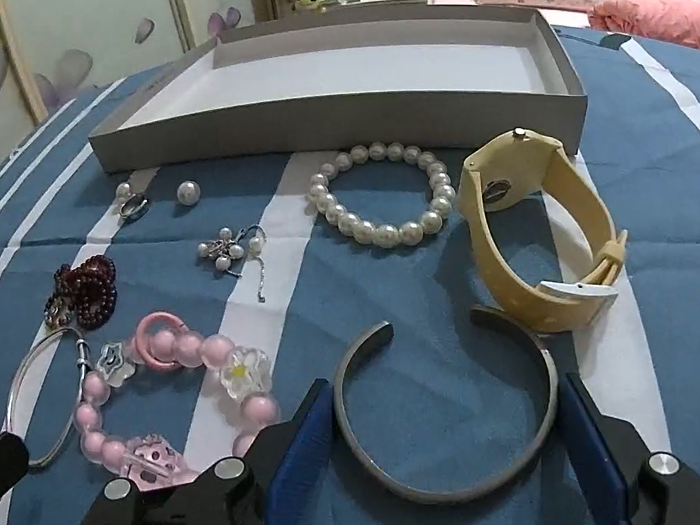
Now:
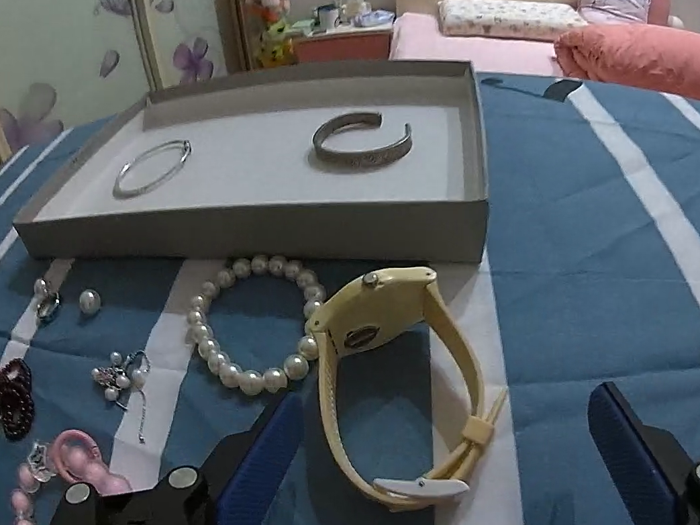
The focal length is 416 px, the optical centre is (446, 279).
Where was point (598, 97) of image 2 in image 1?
[646, 49]
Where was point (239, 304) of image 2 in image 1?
[358, 183]
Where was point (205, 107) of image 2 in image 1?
[280, 44]
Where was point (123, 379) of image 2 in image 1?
[237, 249]
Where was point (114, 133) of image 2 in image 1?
[187, 66]
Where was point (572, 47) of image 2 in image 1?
[606, 16]
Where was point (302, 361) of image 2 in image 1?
[437, 217]
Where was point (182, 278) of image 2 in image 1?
[293, 167]
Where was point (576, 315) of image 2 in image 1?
[660, 197]
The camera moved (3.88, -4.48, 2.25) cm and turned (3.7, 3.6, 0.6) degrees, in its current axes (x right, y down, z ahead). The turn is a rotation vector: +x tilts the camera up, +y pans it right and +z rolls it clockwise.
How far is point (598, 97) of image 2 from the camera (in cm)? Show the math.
Match in image 1: (646, 49)
Lens distortion: too large to triangulate
Estimated depth ≈ 35.3 cm
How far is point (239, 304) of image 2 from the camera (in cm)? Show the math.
Match in image 1: (358, 183)
Lens distortion: too large to triangulate
Estimated depth ≈ 17.0 cm
